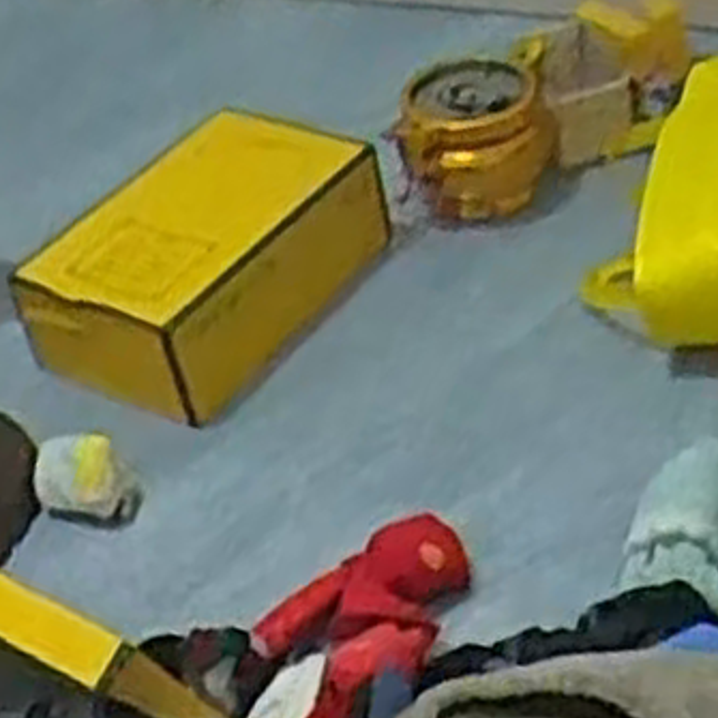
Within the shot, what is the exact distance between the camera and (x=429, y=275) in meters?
1.388

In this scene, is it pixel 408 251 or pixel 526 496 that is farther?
pixel 408 251

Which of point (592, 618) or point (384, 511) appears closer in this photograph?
point (592, 618)

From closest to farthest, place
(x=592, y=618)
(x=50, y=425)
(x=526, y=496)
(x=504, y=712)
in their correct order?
(x=504, y=712) → (x=592, y=618) → (x=526, y=496) → (x=50, y=425)

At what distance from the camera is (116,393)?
1.326 m

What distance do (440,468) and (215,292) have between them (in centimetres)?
28.2

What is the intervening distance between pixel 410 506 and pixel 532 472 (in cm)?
9.1

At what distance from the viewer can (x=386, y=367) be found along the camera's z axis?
1205 mm

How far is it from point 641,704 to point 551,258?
2.036ft

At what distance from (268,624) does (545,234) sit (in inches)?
20.21

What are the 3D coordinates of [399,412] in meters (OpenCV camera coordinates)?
(0.031, 0.039, 1.162)

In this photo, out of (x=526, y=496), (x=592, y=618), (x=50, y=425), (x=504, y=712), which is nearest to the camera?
(x=504, y=712)

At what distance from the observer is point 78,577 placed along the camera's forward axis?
1.175 m

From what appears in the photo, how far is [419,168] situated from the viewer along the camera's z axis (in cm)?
137.8

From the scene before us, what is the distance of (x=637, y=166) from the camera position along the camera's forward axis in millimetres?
1427

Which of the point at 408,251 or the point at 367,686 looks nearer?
the point at 367,686

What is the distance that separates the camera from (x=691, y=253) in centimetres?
117.8

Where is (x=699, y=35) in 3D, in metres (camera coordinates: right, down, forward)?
(0.358, -0.341, 1.604)

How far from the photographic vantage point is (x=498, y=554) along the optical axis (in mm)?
1099

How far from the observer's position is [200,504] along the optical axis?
1.176 m

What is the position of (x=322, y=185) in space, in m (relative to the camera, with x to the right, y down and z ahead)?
(-0.031, -0.148, 1.330)

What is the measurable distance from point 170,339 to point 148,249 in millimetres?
90

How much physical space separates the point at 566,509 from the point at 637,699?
0.881 feet
